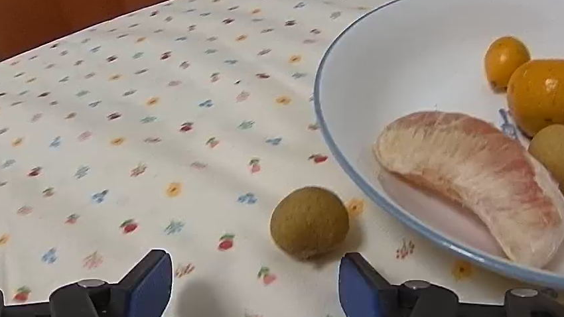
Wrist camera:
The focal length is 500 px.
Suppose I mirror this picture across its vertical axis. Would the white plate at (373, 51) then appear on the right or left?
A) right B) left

B

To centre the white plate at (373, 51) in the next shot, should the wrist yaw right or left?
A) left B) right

B

